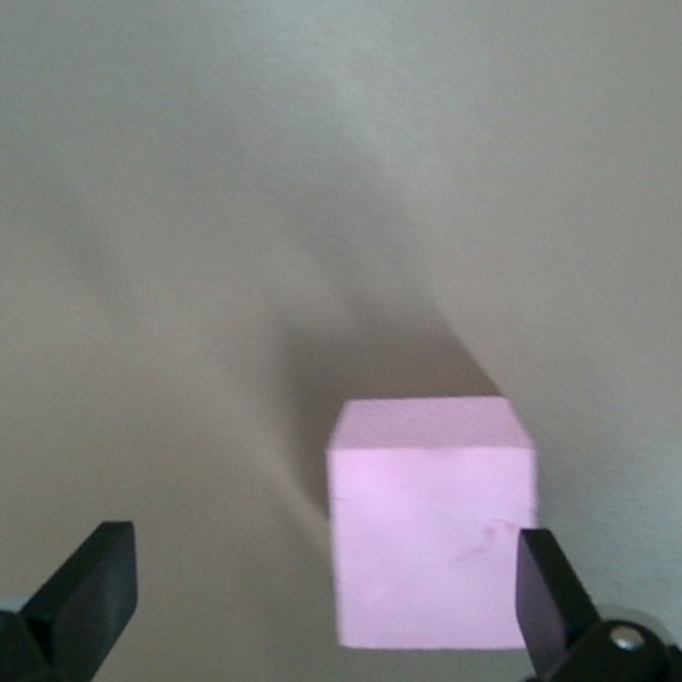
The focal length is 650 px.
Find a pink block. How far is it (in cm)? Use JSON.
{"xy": [432, 475], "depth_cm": 18.8}
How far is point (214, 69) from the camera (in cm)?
23.7
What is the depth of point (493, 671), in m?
0.260
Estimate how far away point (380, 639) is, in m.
0.196
